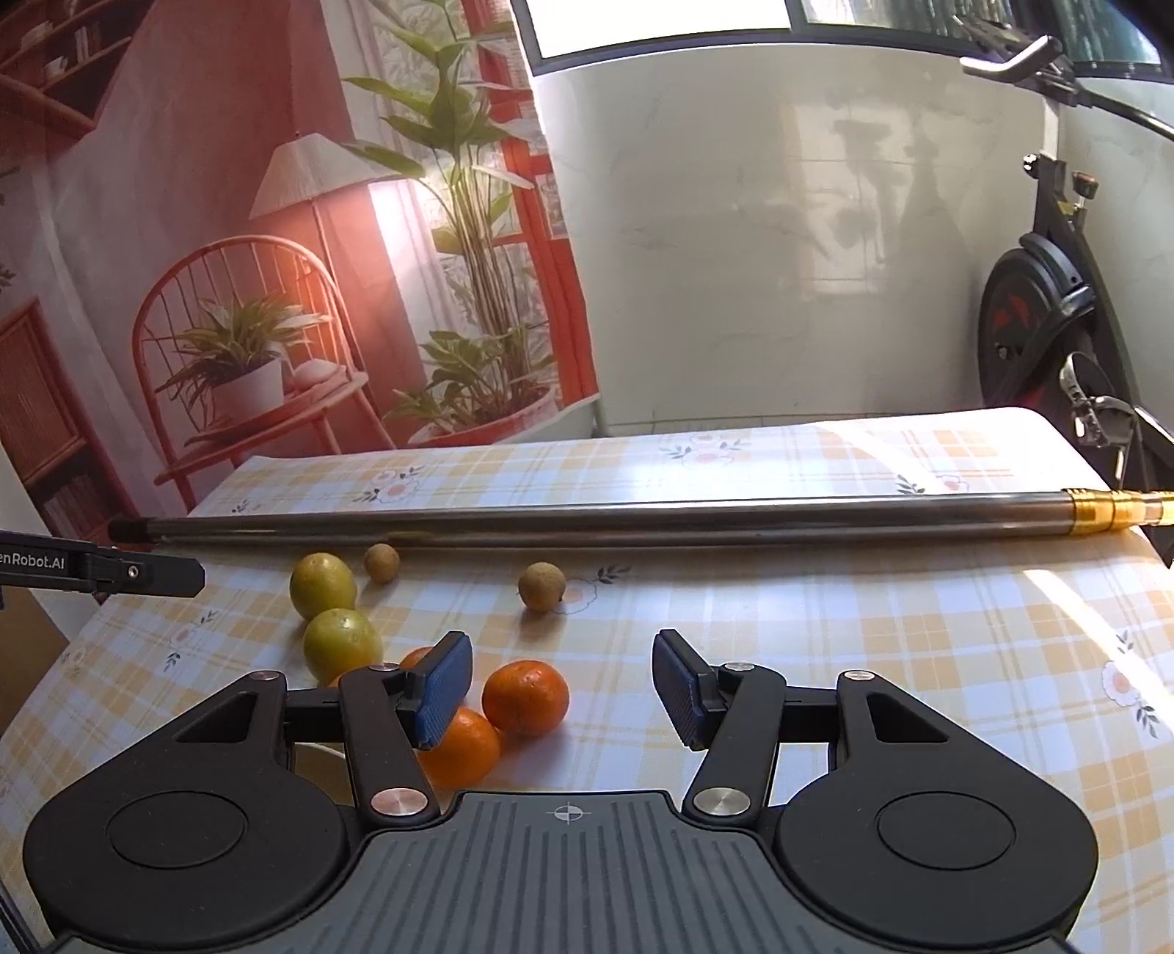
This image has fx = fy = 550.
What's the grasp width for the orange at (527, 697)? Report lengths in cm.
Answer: Something like 4.0 cm.
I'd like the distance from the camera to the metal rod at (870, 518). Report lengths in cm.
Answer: I'd estimate 28.1 cm.
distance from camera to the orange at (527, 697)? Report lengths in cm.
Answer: It's roughly 23.3 cm from the lens.
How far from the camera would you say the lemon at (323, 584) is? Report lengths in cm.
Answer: 32.7 cm or so.
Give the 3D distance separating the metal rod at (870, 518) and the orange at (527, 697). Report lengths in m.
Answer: Just about 0.213 m.
